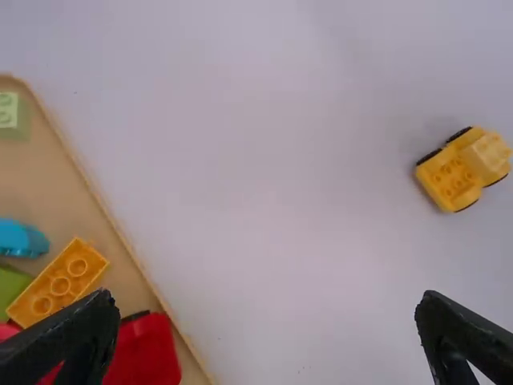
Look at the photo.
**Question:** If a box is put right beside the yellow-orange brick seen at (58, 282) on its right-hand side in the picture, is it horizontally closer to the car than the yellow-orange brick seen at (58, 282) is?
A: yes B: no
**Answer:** A

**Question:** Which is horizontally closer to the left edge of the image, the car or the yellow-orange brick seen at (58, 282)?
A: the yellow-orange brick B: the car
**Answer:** A

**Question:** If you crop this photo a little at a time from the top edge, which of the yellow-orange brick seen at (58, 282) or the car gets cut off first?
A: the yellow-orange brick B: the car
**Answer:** B

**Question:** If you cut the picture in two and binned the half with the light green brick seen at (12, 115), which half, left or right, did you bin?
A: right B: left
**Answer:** B

